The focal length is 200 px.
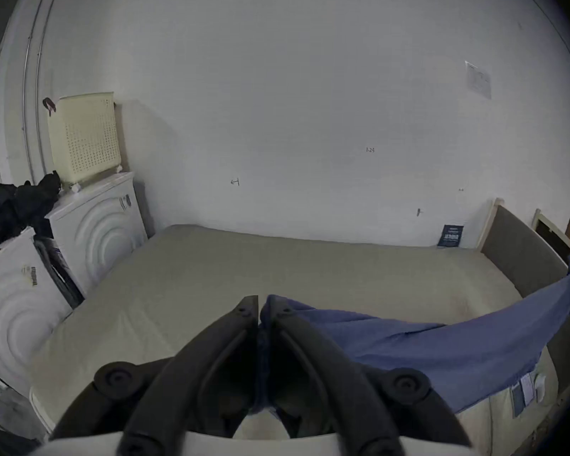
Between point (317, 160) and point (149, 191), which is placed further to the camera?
point (149, 191)

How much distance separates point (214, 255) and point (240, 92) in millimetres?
744

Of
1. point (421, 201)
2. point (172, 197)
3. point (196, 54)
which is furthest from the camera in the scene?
point (172, 197)

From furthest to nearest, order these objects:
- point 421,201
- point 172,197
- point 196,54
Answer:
point 172,197, point 421,201, point 196,54

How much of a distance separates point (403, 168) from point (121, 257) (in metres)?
1.50

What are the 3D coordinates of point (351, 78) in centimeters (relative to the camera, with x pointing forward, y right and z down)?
(67.6, 30.3, -62.6)

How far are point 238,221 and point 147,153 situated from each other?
0.67 m

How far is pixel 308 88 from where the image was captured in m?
0.72

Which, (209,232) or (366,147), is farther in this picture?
(209,232)

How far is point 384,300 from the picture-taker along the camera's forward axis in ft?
2.17

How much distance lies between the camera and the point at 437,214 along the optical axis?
925 mm

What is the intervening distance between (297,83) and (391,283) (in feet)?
3.01

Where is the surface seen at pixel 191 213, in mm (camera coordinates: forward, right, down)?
(1077, -539, -77)

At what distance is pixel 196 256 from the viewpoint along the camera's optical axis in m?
0.82

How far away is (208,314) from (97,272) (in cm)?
63.3

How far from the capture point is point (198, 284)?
68.8 centimetres

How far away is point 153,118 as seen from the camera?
82.0cm

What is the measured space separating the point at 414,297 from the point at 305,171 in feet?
2.35

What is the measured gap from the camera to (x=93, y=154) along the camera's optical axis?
663mm

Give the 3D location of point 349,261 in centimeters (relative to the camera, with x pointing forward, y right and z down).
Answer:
(87.2, 29.0, 15.0)

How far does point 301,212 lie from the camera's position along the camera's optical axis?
3.285 feet

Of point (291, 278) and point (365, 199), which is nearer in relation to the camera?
point (291, 278)

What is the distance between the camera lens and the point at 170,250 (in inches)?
33.11
